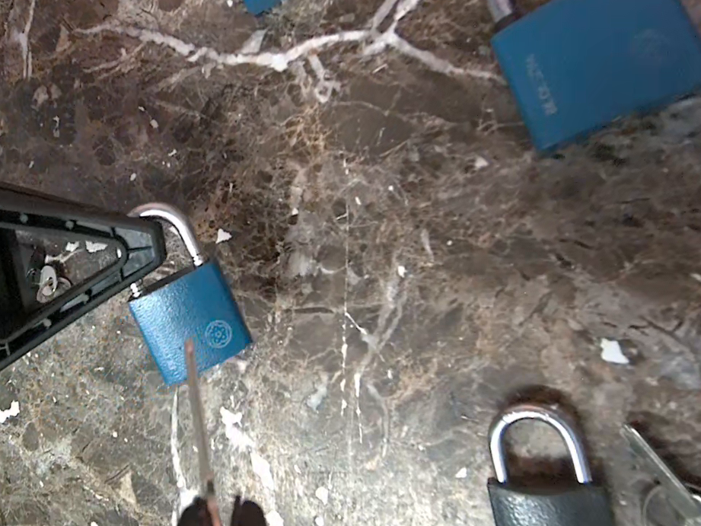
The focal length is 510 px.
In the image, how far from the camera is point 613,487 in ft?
0.608

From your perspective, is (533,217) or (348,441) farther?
(348,441)

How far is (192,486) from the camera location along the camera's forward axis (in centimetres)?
24.1

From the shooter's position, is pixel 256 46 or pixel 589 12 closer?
pixel 589 12

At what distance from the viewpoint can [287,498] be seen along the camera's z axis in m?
0.223

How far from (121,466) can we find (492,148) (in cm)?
22.8

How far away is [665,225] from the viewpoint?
17.9 cm

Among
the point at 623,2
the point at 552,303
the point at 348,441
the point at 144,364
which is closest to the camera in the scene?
the point at 623,2

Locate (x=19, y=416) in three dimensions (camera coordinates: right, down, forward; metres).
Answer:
(-0.209, 0.093, 0.288)

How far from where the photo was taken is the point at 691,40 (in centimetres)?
16.3

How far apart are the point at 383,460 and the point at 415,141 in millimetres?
114

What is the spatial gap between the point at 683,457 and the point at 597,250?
0.193 feet

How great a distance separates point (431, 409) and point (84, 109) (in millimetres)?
231

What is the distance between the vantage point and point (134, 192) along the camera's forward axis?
0.252 meters

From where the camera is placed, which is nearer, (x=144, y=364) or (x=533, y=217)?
(x=533, y=217)

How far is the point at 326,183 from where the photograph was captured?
0.215 m

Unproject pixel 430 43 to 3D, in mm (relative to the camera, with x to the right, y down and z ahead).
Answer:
(27, -76, 201)

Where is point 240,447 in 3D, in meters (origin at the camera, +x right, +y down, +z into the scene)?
(-0.051, 0.078, 0.231)

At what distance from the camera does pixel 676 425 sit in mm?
180

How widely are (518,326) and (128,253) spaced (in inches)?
5.34

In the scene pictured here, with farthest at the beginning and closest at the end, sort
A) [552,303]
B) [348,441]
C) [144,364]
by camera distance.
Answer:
[144,364]
[348,441]
[552,303]

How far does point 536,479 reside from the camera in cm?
18.9

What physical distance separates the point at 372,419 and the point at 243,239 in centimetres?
8.8
